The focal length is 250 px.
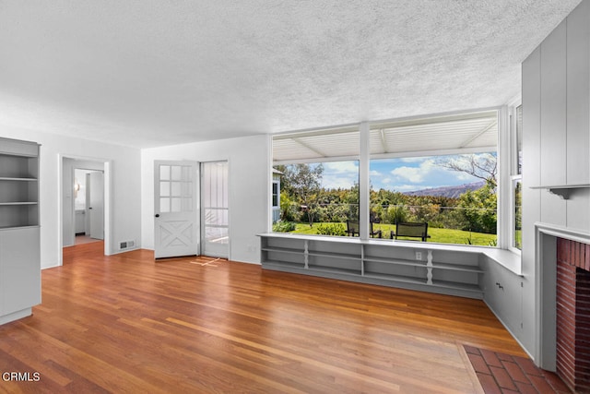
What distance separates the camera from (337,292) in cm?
362

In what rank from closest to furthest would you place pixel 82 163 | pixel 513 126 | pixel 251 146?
pixel 513 126, pixel 251 146, pixel 82 163

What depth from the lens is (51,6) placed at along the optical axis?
5.33 ft

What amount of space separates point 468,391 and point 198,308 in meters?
2.71

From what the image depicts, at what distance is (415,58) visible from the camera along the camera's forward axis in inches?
89.4

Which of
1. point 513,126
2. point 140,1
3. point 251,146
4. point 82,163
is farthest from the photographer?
point 82,163

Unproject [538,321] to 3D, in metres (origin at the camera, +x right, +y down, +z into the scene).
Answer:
(1.98, 1.01, 2.05)

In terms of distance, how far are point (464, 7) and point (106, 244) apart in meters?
7.19

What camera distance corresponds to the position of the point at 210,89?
2.96 m

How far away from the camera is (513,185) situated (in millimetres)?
3281

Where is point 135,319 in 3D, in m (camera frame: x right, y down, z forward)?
(-1.75, 1.34, 2.76)

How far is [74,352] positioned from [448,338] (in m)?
3.37

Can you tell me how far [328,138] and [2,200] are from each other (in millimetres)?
4744

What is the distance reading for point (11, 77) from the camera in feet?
8.46

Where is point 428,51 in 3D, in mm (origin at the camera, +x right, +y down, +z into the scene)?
(1132, -1238, 2148)

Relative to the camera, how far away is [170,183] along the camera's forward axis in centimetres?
572

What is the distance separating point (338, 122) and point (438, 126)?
1.66 m

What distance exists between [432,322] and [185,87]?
3.80 m

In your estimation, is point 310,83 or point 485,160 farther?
point 485,160

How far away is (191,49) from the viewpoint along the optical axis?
2129mm

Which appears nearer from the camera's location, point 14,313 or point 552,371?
point 552,371

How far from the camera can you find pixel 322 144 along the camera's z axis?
17.5 feet

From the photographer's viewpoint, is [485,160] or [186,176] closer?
[485,160]
